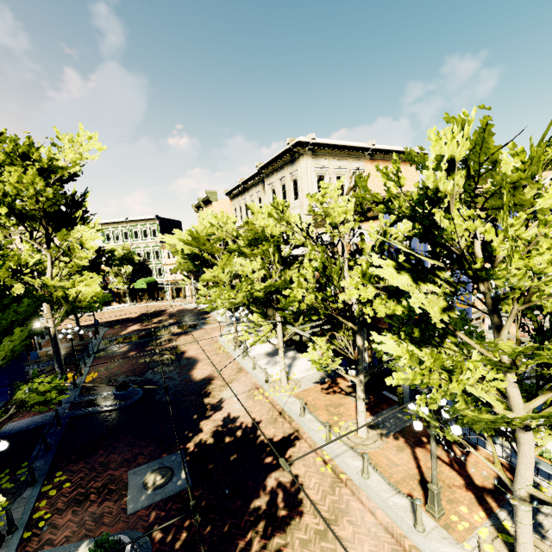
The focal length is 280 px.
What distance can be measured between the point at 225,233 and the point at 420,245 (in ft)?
29.0

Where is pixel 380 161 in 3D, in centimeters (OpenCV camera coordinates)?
(770, -840, 2028)

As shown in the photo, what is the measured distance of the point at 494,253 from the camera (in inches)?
184

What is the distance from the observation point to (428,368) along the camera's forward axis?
4664 millimetres

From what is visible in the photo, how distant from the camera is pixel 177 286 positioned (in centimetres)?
4750

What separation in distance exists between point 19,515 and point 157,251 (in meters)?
41.9

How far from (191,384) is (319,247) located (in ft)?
42.5

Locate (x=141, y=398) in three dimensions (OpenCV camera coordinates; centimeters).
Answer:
(-785, 714, 1616)

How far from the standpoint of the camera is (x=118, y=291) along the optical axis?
4741cm

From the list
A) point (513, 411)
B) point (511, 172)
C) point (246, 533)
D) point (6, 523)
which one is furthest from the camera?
point (6, 523)

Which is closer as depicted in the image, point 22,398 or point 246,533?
point 246,533

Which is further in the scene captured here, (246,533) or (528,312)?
(246,533)

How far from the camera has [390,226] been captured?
781 cm

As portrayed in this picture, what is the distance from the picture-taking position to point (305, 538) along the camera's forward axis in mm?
7766

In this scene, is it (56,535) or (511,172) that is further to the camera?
(56,535)

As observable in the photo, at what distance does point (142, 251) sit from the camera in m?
47.4

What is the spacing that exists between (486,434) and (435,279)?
4.00 metres

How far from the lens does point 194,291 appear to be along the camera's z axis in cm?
4266

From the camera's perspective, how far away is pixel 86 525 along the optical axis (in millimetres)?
8719

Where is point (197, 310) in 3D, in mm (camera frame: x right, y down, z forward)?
(-10803, 4782, 37781)

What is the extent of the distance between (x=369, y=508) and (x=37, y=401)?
12269 millimetres

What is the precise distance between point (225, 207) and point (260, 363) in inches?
925

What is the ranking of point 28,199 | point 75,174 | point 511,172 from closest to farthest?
point 511,172, point 28,199, point 75,174
